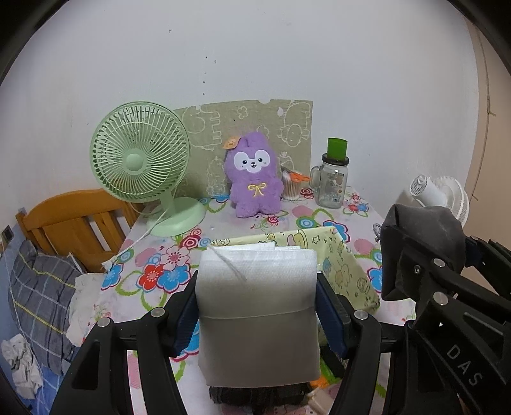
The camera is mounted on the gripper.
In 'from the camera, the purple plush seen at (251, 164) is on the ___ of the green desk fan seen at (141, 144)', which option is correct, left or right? right
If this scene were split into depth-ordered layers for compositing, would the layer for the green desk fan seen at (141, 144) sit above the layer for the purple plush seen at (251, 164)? yes
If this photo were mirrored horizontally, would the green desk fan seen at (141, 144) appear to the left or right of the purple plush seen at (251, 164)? right
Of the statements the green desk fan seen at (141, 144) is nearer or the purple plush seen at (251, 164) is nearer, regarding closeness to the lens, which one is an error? the purple plush is nearer
